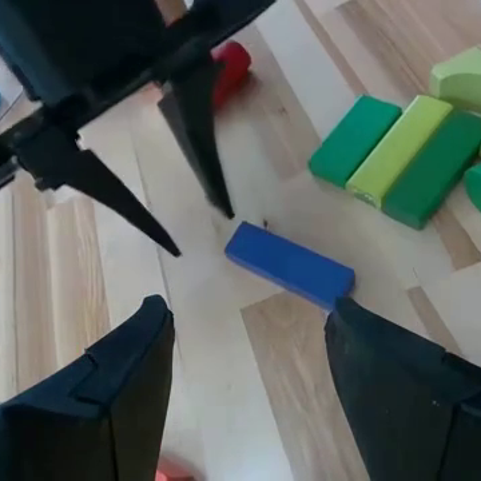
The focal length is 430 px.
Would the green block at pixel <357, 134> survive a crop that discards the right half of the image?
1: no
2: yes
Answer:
1
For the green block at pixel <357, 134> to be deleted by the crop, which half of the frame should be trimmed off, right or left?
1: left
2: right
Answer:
2
